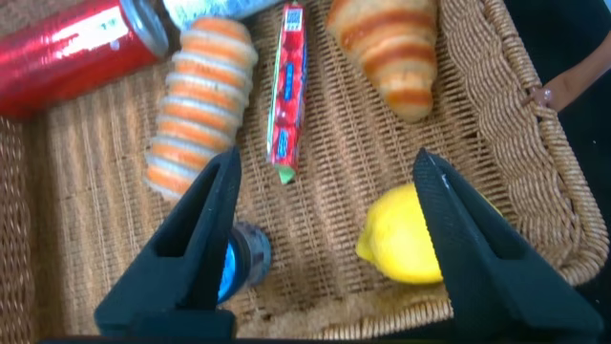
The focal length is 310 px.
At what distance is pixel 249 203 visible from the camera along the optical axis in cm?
25.0

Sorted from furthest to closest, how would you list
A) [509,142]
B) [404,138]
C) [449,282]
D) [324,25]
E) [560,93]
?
[324,25] → [404,138] → [509,142] → [560,93] → [449,282]

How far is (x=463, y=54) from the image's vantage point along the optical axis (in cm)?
23.9

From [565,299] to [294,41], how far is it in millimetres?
222

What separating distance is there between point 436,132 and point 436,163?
0.503 ft

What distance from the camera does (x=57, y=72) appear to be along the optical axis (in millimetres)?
238

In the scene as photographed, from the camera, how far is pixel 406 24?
21.7 cm

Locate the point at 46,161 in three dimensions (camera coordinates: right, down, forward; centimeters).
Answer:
(-23.3, -1.3, 27.8)

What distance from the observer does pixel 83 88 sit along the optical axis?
10.18 inches

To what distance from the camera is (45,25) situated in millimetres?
232

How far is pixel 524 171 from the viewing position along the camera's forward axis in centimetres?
20.6

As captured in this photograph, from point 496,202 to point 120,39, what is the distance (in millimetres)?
307

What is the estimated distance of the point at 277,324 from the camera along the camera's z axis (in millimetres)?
213

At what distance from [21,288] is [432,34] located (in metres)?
0.374

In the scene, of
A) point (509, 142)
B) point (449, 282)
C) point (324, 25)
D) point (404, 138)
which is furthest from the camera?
point (324, 25)

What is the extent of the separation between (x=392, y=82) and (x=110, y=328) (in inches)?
8.57

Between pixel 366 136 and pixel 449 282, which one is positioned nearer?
pixel 449 282

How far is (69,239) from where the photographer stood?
0.264 meters

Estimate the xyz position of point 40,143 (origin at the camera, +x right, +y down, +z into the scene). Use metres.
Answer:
(-0.241, -0.029, 0.281)

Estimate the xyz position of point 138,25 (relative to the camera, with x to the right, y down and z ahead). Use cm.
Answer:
(-12.4, -11.3, 23.1)

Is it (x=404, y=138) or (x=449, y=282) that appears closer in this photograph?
(x=449, y=282)

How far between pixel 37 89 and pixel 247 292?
231 millimetres
